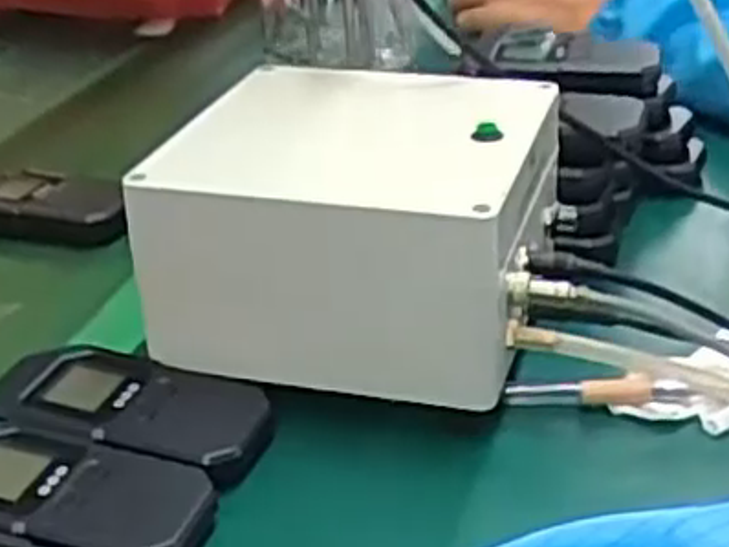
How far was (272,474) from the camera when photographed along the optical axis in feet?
1.57

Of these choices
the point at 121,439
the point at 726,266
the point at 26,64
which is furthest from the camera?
the point at 26,64

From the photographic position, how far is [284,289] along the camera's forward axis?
1.608 feet

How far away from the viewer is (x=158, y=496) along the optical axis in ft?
1.46

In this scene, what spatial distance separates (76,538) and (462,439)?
159mm

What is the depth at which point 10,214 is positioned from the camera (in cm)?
69.3

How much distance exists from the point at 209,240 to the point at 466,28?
0.50 m

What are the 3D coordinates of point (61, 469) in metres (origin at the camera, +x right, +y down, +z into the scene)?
(-0.116, 0.075, 0.455)

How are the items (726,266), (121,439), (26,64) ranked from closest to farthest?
(121,439) → (726,266) → (26,64)

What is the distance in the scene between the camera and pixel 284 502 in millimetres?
476

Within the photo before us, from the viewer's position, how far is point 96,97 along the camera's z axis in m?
0.93

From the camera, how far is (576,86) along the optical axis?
2.114 feet

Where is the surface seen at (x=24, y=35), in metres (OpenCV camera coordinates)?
(-0.321, -0.225, 1.124)

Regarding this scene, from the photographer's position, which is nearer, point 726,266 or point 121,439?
point 121,439

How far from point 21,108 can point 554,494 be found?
0.59 metres

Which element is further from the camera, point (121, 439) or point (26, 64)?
point (26, 64)

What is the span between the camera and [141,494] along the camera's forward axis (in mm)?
447

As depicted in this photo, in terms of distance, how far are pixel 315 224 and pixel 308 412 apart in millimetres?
85

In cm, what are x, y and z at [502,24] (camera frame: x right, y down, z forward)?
(10.9, -19.5, 92.1)

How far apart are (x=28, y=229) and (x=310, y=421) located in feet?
0.90

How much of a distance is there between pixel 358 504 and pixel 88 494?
0.11m

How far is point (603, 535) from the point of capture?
1.062ft
